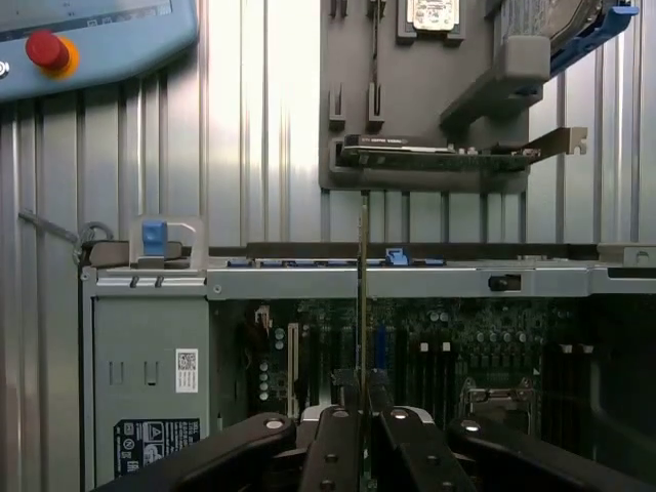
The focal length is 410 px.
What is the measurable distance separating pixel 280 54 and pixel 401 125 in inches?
5.42

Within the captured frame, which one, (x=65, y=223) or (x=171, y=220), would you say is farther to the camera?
(x=65, y=223)

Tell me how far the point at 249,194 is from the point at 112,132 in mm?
146

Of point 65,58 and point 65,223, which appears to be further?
point 65,223

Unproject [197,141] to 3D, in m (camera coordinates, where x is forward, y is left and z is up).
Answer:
(0.392, 0.126, 0.106)

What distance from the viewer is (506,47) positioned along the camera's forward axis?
0.259 meters

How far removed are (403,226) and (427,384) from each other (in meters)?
0.155

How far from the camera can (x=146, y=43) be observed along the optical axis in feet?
1.160

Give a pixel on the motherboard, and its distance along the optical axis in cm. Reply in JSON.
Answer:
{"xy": [451, 343], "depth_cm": 38.5}

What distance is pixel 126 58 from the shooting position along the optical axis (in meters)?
0.352

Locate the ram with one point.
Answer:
(361,309)

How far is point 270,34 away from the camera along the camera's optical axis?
39.4 centimetres

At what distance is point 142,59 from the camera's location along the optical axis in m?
0.353

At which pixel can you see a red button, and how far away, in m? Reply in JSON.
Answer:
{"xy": [46, 49], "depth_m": 0.329}

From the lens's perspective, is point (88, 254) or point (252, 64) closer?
point (88, 254)

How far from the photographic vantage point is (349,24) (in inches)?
15.33

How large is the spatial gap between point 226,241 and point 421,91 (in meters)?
0.240

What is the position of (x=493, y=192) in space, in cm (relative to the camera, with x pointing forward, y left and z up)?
(40.4, -16.7, 5.9)

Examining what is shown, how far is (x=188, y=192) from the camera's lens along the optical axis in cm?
39.3

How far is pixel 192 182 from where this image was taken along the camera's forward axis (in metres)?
0.393
